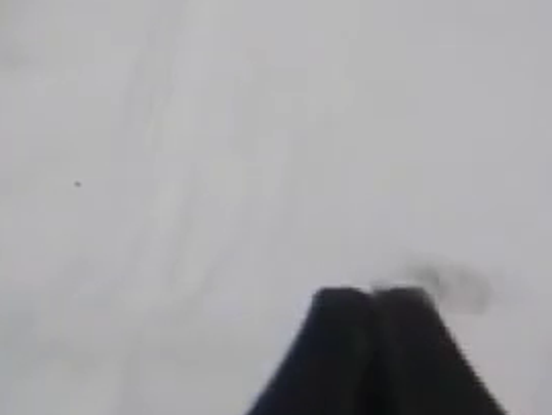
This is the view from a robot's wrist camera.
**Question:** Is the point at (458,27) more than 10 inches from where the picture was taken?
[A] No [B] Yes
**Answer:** B

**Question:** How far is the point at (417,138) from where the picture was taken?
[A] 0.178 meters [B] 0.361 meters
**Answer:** B

